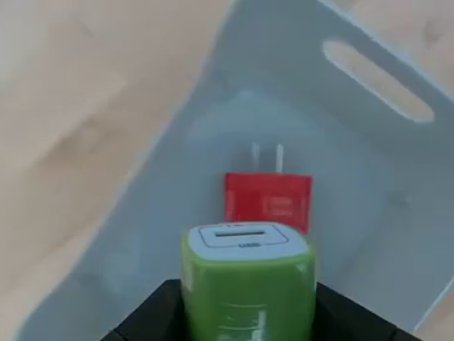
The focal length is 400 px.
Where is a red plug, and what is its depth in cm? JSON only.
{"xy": [266, 197], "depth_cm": 20.9}
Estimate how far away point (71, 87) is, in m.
0.229
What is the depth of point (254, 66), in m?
0.218
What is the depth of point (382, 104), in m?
0.184
